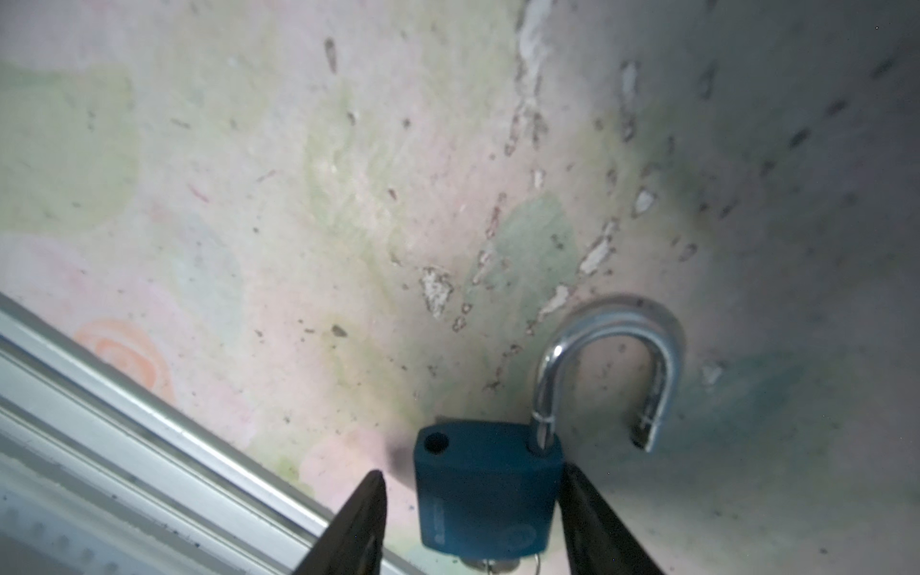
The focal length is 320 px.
how to center the jaws on the key at [485, 557]? left or right, up or down, how much
No need to be exact.

right: 6mm, down: 12mm

Need the left-right offset of the blue padlock at [485, 497] wrt the fingertips. No need to be exact.

right: 5mm

Give me the depth of the key at [485, 557]. No need to be exact.

approx. 89mm

